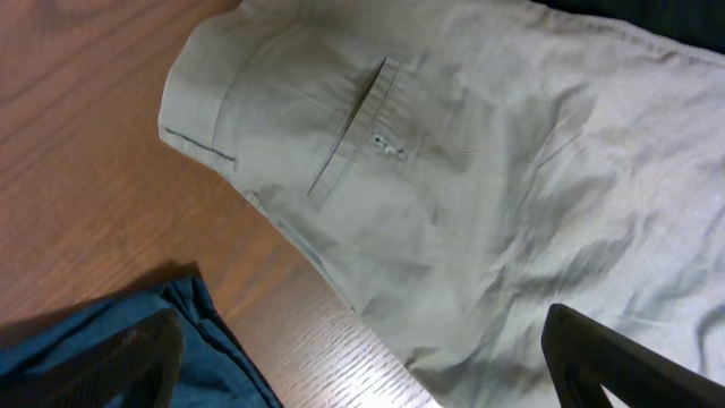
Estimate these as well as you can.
<question>Give me the fingertip distance to the navy cloth at (220, 381). (Unit: meters) Reply in plain English.</question>
<answer>Measured at the fingertips, my distance to the navy cloth at (220, 381) is 0.251m.</answer>
